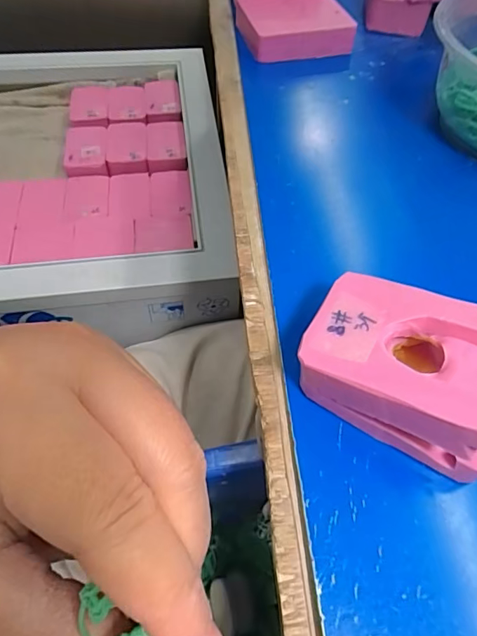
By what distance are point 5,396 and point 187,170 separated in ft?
1.495

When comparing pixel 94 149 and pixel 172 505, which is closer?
pixel 172 505

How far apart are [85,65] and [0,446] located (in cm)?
63.3

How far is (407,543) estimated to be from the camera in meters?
0.157

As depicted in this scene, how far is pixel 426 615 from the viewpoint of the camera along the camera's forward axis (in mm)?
148

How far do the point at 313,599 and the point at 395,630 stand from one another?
0.97 inches

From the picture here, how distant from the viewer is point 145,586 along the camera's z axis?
98mm

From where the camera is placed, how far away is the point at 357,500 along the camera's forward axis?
16.3 centimetres

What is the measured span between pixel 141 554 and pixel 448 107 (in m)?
0.274

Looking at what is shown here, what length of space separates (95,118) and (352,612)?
1.837 feet

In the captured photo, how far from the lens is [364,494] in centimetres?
16.4

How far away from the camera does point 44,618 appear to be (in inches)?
4.12

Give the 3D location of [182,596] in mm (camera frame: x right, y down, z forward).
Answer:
(-11, 56, 101)

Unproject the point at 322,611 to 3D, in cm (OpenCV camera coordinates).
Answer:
(2.5, 8.7, 14.8)

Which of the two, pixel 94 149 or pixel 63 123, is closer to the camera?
pixel 94 149

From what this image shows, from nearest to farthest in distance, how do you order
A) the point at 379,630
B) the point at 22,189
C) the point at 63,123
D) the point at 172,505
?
the point at 172,505, the point at 379,630, the point at 22,189, the point at 63,123

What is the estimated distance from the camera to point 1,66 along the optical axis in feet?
1.896

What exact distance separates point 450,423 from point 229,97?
24.5cm

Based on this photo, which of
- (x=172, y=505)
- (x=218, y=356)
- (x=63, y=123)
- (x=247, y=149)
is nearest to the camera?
(x=172, y=505)

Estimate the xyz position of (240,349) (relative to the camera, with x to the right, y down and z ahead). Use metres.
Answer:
(0.002, 0.027, 0.414)

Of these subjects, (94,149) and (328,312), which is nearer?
(328,312)

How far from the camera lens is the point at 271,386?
187 mm

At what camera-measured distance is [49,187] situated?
0.506 m
